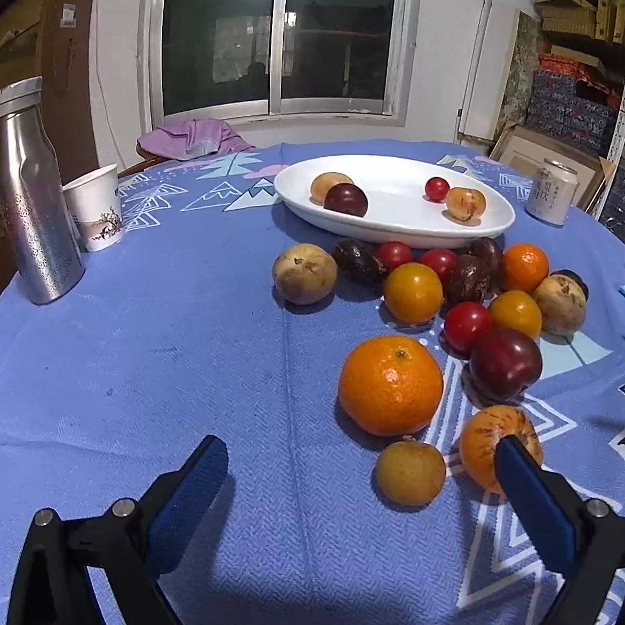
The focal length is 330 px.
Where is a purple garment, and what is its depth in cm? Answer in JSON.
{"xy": [188, 139], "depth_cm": 83.2}
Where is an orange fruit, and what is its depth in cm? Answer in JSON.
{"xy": [390, 383], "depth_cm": 13.1}
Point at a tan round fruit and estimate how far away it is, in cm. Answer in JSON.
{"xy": [304, 270], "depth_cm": 19.8}
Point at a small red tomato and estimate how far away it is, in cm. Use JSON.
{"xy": [466, 320], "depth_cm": 18.4}
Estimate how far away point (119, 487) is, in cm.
11.5
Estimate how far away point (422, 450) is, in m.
0.12
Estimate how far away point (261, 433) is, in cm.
14.9
